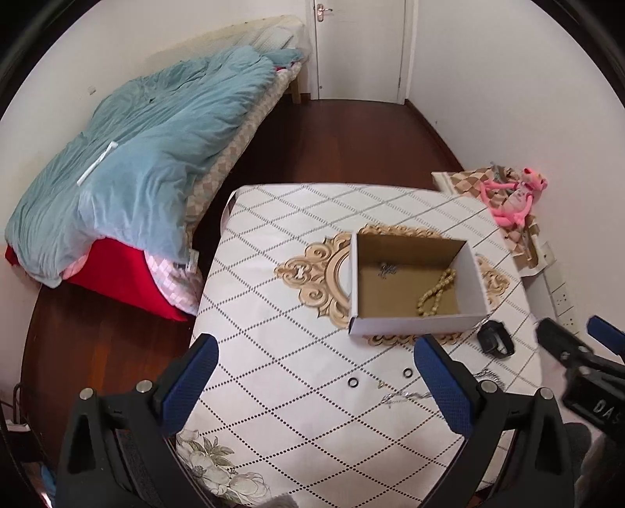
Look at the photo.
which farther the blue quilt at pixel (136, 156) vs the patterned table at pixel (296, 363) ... The blue quilt.
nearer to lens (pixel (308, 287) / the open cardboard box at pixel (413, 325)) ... The open cardboard box at pixel (413, 325).
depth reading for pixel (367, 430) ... 24 cm.
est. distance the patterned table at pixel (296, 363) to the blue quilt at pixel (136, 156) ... 47 cm.
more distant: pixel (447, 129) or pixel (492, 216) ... Pixel (447, 129).
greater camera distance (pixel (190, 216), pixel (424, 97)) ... Pixel (424, 97).
